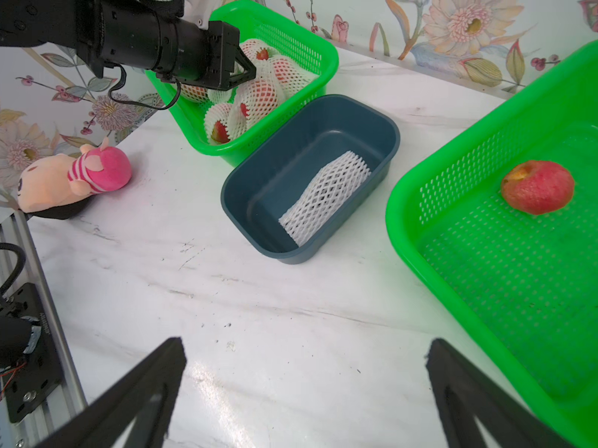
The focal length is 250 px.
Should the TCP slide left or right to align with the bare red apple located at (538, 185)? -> right
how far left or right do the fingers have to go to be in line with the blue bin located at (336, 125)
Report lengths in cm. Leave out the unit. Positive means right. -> +5
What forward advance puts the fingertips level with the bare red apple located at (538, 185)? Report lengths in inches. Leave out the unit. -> 8
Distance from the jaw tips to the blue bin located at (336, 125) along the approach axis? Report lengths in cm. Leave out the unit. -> 38
